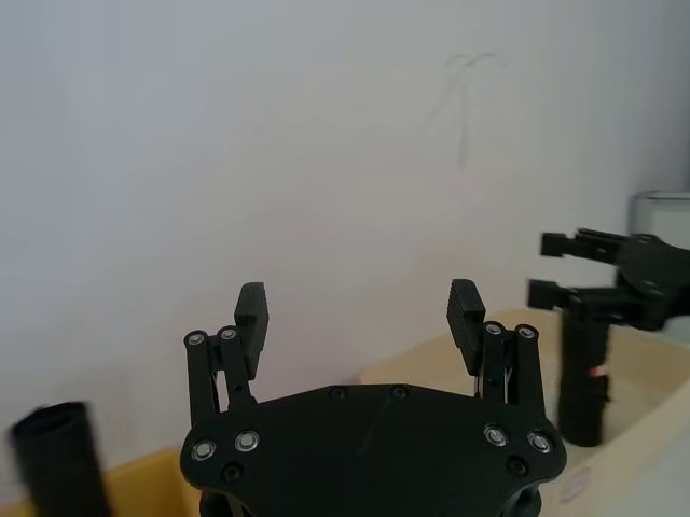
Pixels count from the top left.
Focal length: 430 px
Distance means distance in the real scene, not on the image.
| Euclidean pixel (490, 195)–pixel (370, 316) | 0.271 m |
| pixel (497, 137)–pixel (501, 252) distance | 0.177 m |
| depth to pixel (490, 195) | 0.632 m |
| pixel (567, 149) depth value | 0.731 m |
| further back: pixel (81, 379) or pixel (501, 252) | pixel (501, 252) |
